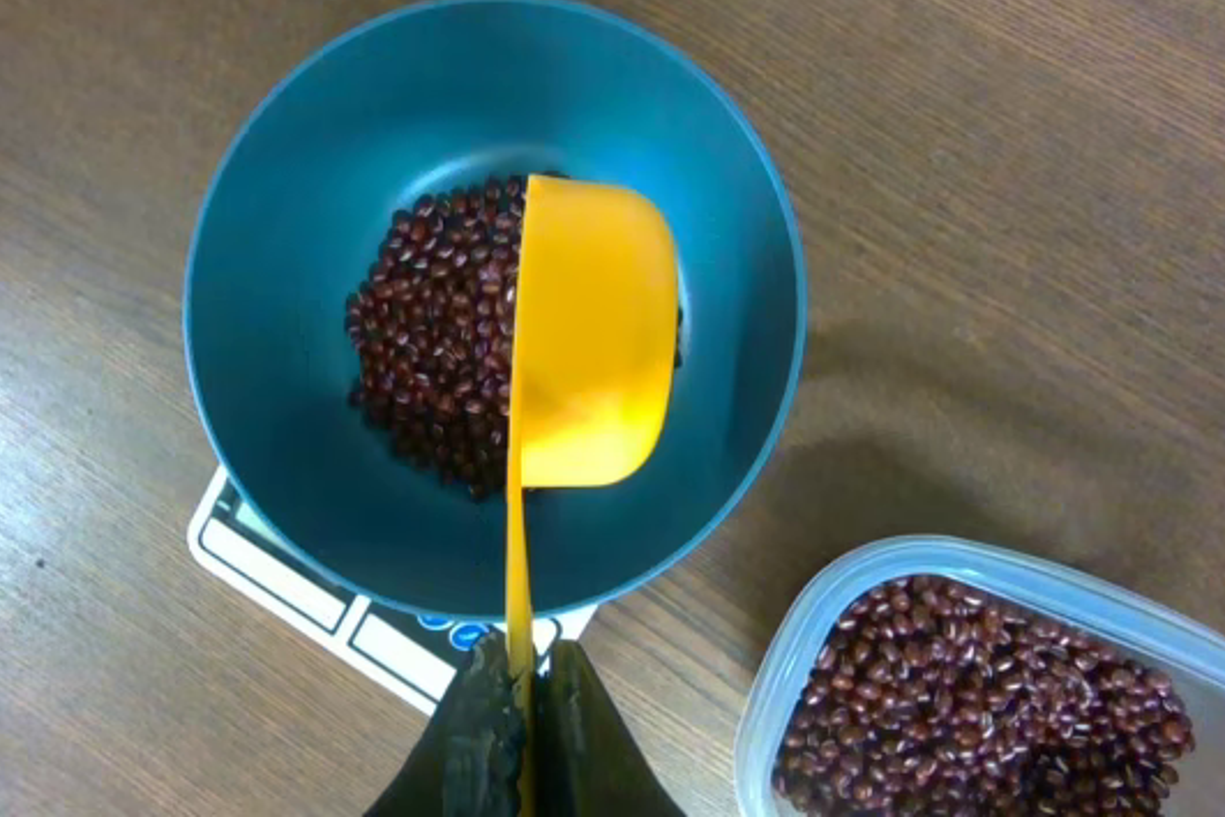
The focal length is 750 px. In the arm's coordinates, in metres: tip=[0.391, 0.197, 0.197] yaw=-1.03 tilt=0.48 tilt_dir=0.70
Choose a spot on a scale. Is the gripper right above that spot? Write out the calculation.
Scale: pixel (402, 647)
Spot straight below the gripper: (577, 530)
Error right in the picture ≈ -0.069 m
Error up in the picture ≈ -0.052 m
Picture right, in the arm's axes = (cos(yaw), sin(yaw)) = (cos(-1.03), sin(-1.03)) = (0.515, -0.857)
Picture up, in the arm's axes = (-sin(yaw), cos(yaw)) = (0.857, 0.515)
Move = error right × picture right + error up × picture up = -0.069 × (0.515, -0.857) + (-0.052) × (0.857, 0.515) = (-0.080, 0.032) m
New position = tip + move = (0.391, 0.197) + (-0.080, 0.032) = (0.311, 0.229) m
Distance to move = √((-0.080)² + 0.032²) = 0.086 m
Lined up (within 0.02 m)? 0.086 ≥ 0.02, so no
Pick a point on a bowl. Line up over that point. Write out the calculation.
Bowl: pixel (481, 86)
Spot straight below the gripper: (577, 530)
Error right in the picture ≈ -0.029 m
Error up in the picture ≈ 0.138 m
Picture right, in the arm's axes = (cos(yaw), sin(yaw)) = (cos(-1.03), sin(-1.03)) = (0.515, -0.857)
Picture up, in the arm's axes = (-sin(yaw), cos(yaw)) = (0.857, 0.515)
Move = error right × picture right + error up × picture up = -0.029 × (0.515, -0.857) + 0.138 × (0.857, 0.515) = (0.103, 0.096) m
New position = tip + move = (0.391, 0.197) + (0.103, 0.096) = (0.494, 0.293) m
Distance to move = √(0.103² + 0.096²) = 0.141 m
Already lined up (within 0.02 m)? 0.141 ≥ 0.02, so no
